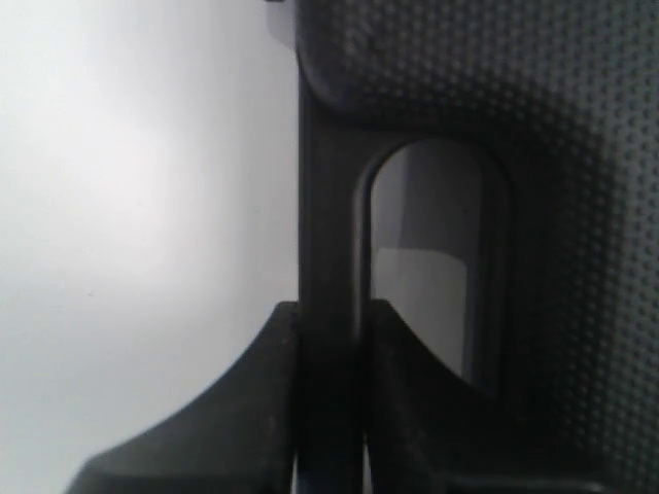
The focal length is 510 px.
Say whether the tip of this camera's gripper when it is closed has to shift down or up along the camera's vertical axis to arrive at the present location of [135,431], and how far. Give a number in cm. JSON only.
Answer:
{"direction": "down", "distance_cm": 3.0}

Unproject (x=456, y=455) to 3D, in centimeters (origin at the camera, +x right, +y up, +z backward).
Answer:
(1.4, -2.6, -5.7)

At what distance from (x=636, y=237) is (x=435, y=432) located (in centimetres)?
4.5

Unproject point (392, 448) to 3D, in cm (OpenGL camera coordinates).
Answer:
(1.0, -3.3, -7.5)

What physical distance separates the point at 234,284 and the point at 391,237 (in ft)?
0.150

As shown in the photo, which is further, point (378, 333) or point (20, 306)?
point (20, 306)

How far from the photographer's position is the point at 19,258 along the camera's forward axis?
147 millimetres

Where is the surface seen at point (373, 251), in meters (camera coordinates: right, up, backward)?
(0.012, -0.007, -0.136)

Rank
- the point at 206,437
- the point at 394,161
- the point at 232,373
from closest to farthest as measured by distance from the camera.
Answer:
the point at 206,437, the point at 232,373, the point at 394,161

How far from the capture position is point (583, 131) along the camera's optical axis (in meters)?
0.080

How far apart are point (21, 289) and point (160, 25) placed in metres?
0.085

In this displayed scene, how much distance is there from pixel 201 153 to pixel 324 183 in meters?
0.052

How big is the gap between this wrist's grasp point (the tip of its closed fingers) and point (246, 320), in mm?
34

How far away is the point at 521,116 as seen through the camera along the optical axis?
0.083 meters

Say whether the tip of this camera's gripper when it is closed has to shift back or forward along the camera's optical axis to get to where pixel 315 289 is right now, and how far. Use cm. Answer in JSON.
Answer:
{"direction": "back", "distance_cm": 1.8}

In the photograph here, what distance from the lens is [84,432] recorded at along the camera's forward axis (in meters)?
0.153

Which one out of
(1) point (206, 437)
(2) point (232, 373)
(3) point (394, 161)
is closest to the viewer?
(1) point (206, 437)

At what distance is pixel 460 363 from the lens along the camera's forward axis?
0.454 ft

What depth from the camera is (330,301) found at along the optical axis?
0.101m

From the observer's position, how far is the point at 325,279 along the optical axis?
0.101m

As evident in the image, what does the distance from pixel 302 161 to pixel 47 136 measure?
0.083 meters

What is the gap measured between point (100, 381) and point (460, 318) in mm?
105

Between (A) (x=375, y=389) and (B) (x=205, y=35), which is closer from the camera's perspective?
(A) (x=375, y=389)

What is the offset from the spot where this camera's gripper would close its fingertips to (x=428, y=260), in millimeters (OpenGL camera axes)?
(25, 22, -15)

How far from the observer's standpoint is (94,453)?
15.4 cm

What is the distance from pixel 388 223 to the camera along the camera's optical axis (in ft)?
0.440

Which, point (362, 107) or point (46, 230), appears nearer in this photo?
point (362, 107)
